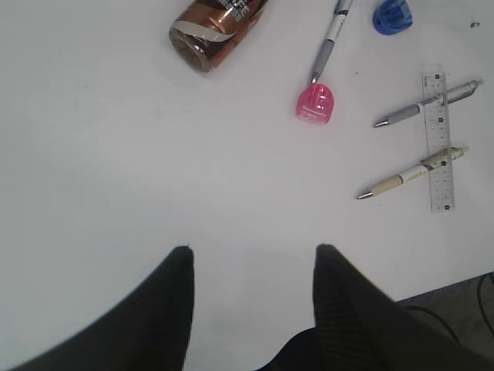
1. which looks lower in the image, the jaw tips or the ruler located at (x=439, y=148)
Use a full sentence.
In the image, the jaw tips appear lower than the ruler located at (x=439, y=148).
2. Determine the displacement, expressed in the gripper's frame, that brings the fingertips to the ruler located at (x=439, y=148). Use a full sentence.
It's 21.9 cm to the right, 6.0 cm down and 32.6 cm forward in the gripper's frame.
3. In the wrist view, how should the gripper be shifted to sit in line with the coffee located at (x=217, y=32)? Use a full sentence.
In the plane at right angles to the fingers, the tool must move to align with the coffee located at (x=217, y=32) by 3.2 cm to the left and 6.8 cm up.
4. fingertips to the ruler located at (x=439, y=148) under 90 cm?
Yes.
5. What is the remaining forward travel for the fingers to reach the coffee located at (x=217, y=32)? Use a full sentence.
The forward distance from the fingertips along the approach axis to the coffee located at (x=217, y=32) is 27.4 cm.
